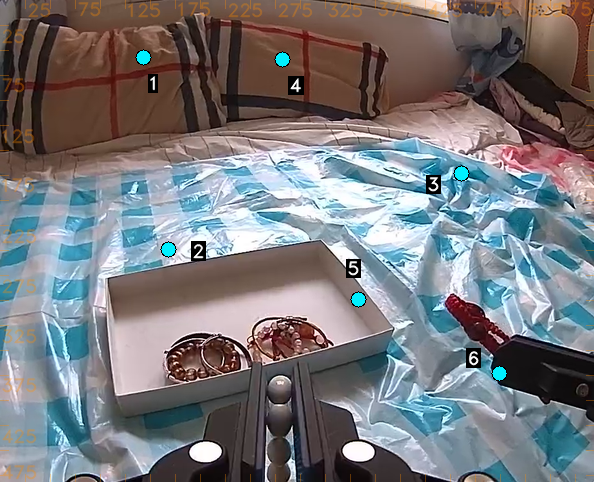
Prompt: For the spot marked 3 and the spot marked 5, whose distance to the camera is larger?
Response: The spot marked 3.

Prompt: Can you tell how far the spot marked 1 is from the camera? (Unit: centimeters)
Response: 94 cm.

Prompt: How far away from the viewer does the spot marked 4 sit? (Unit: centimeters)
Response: 110 cm.

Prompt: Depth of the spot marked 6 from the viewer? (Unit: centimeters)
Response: 14 cm.

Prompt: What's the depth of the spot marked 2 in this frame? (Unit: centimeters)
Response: 57 cm.

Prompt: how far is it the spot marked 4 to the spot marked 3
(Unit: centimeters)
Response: 62 cm.

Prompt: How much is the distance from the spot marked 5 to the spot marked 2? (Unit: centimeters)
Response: 29 cm.

